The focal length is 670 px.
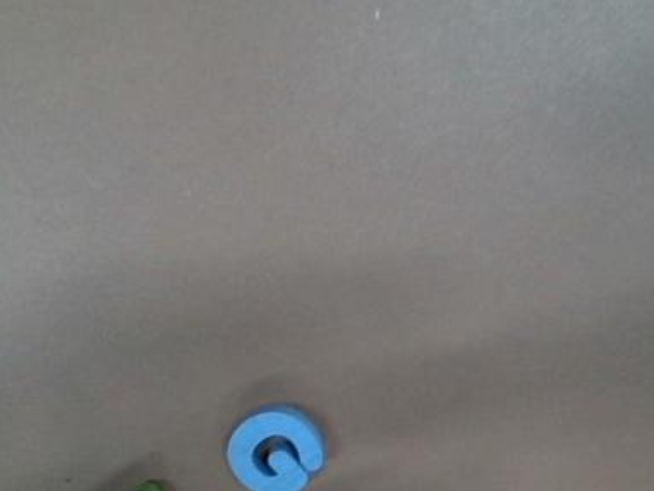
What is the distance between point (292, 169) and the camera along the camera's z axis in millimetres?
221

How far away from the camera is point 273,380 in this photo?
0.751 ft

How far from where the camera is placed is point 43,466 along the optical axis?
0.235m

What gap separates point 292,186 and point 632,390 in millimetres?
137

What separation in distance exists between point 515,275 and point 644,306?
4.6cm

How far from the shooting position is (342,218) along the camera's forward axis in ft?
0.729

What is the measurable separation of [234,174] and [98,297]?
0.207 feet

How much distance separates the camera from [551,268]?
22.2 cm

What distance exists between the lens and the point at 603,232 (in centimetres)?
22.0

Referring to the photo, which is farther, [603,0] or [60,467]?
[60,467]

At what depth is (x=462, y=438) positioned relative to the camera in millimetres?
229

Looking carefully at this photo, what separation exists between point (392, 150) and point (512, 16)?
56 millimetres

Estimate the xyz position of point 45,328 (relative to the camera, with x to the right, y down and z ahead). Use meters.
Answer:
(-0.097, 0.029, 0.230)

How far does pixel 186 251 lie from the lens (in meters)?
0.225

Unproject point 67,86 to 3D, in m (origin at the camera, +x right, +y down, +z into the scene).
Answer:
(-0.083, -0.051, 0.221)

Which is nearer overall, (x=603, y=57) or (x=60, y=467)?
(x=603, y=57)

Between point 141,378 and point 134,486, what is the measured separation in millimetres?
41

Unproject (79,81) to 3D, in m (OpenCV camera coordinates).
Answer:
(-0.079, -0.052, 0.221)

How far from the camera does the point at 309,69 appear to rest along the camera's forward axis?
0.218 meters
